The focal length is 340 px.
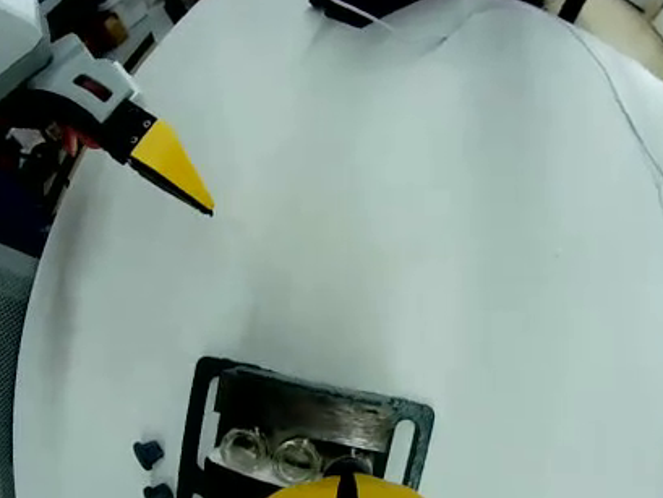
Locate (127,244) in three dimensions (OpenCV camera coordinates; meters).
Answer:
(-0.144, -0.009, 0.213)

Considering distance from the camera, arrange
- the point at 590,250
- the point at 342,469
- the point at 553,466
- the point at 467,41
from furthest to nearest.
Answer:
the point at 467,41, the point at 590,250, the point at 553,466, the point at 342,469

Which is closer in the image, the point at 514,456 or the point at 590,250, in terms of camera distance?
the point at 514,456

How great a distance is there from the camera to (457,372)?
0.579ft

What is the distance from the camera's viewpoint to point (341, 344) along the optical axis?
0.605 ft

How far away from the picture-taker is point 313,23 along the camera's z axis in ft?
0.959

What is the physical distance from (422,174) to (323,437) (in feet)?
0.565

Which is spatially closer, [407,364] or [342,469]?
[342,469]

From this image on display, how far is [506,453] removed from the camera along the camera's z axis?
0.157 meters

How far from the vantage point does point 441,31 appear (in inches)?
11.29

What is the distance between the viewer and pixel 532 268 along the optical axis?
0.197m

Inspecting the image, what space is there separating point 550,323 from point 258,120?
24.7 cm

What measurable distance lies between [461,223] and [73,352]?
28.1 cm

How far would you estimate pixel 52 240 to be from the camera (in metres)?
0.221

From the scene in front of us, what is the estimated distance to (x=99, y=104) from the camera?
0.121 metres

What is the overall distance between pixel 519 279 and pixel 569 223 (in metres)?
0.070

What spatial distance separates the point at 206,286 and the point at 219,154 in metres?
0.097

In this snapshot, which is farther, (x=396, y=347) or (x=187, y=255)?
(x=187, y=255)

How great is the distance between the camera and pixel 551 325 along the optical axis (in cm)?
18.4

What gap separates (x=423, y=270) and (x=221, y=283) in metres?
0.121

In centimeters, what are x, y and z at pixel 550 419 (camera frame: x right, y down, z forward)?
(13.8, 9.9, 16.3)

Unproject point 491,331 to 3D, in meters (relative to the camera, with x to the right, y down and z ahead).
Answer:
(0.096, 0.046, 0.184)

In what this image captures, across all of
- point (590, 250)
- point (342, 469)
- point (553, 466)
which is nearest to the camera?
point (342, 469)
